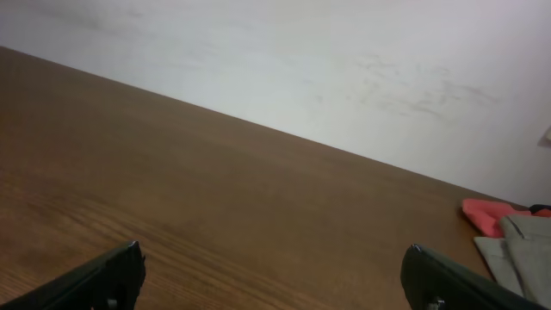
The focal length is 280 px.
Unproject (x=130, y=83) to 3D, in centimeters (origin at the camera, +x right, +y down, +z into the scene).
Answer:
(-36.5, -17.9, 71.2)

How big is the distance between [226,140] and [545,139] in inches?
23.47

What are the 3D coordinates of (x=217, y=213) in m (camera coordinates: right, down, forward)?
(-0.073, 0.078, 0.368)

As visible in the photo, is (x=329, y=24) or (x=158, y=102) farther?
(x=158, y=102)

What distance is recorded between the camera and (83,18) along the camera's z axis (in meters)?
0.671

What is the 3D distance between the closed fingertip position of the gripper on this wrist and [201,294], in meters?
0.209

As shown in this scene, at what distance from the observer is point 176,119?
23.34 inches

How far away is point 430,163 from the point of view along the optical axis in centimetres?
58.7

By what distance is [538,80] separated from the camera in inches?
18.78

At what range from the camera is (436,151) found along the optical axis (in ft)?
1.885

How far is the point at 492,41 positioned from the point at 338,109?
0.927 ft

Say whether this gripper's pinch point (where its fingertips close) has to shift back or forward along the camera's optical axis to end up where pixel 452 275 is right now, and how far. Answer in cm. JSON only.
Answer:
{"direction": "back", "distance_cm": 2.5}

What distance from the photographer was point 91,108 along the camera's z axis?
1.835 feet

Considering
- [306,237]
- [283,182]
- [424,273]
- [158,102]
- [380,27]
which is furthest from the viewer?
[158,102]

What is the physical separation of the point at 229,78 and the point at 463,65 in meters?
0.461

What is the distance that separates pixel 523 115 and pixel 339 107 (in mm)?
330

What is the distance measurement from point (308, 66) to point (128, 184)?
39.9 cm

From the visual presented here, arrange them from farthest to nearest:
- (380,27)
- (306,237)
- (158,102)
1. (158,102)
2. (380,27)
3. (306,237)

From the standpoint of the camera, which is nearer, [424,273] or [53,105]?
[424,273]

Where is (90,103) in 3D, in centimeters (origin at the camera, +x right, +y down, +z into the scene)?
(-38.0, -10.5, 57.8)

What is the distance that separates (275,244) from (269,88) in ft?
1.229

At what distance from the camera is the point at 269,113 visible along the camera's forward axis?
0.640 metres

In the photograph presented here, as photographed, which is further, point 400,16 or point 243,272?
point 400,16

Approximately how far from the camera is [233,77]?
62.8cm

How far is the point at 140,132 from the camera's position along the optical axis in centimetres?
51.5

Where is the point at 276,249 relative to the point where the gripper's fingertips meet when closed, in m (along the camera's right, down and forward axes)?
(0.005, 0.079, 0.239)

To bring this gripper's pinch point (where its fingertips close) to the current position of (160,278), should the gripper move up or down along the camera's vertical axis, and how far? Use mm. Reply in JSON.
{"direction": "down", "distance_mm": 87}
